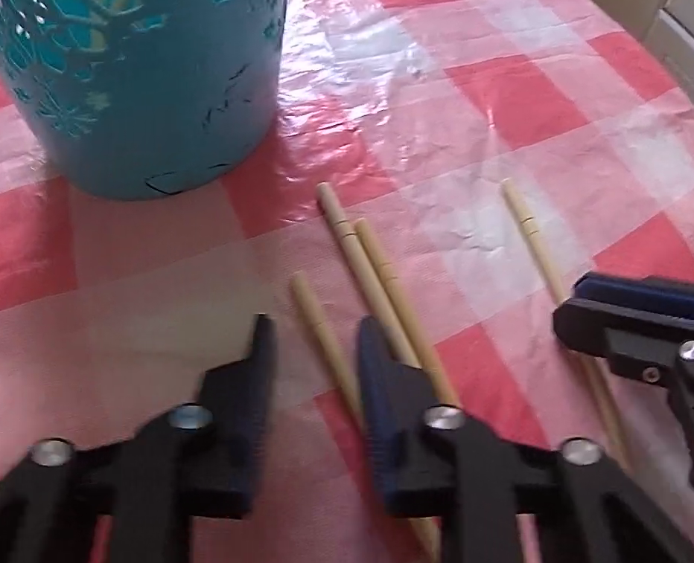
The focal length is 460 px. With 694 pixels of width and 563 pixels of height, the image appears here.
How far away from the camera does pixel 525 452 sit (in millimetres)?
79

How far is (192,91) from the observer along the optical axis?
0.113 meters

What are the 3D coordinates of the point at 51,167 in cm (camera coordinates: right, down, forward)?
(-11.4, -4.1, 14.7)

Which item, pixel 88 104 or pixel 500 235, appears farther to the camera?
pixel 500 235

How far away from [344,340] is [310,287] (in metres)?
0.020

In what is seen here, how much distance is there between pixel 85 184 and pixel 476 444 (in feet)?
0.474

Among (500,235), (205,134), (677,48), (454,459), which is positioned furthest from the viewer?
(677,48)

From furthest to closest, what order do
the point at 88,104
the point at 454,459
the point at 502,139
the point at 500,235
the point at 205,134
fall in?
the point at 502,139 > the point at 500,235 > the point at 205,134 > the point at 88,104 > the point at 454,459

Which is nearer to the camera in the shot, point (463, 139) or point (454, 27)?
point (463, 139)

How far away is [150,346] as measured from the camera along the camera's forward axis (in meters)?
0.125

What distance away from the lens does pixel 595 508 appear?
0.060m

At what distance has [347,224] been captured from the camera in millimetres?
151

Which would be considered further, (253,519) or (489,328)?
(489,328)

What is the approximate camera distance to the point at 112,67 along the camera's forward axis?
0.093 m

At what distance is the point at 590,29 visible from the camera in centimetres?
23.1

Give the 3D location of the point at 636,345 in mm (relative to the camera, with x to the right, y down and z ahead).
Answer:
(80, 20, 108)

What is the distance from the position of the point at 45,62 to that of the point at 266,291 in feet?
0.299

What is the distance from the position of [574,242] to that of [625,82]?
0.438ft

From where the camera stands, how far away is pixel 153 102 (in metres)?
0.109

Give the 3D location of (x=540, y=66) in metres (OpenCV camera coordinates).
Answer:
(0.105, -0.109, 0.207)

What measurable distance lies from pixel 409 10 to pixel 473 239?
14.6cm

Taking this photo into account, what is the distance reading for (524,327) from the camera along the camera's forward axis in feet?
0.465

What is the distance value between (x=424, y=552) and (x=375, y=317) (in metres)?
0.072
